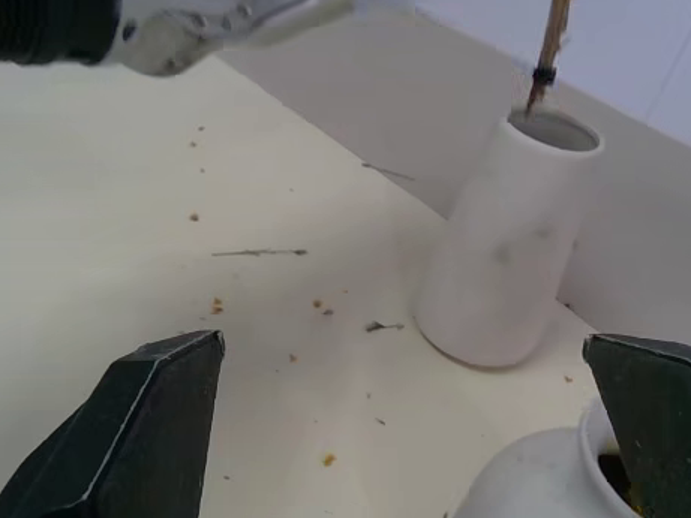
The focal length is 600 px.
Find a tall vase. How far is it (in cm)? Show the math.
Pixel: (484, 301)
Opposite edges: (461, 360), (562, 113)
Size in the image = sqrt((562 - 461)^2 + (360 - 113)^2) = 267 px
Real size ≈ 14.5 cm
Depth = focal length * real size / size in the image = 600 * 14.5 / 267 = 32.6 cm
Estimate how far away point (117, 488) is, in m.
0.06
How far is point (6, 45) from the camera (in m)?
0.18
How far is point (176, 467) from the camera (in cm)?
7.7
